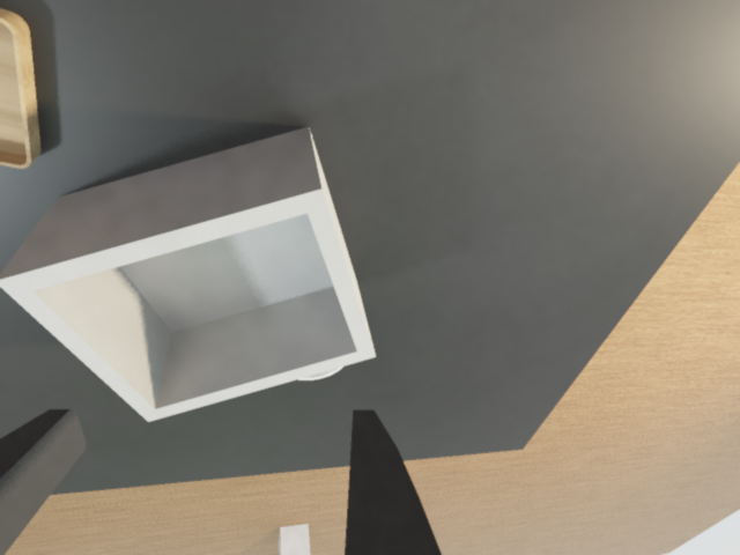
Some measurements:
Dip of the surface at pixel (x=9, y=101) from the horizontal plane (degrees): 0 deg
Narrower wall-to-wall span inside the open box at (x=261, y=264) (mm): 91 millimeters
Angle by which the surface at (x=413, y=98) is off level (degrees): 0 deg
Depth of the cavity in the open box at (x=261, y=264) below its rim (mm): 57 millimeters
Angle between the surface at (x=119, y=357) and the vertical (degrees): 0 deg
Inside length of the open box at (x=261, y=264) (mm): 113 millimeters
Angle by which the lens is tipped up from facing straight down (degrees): 41 deg
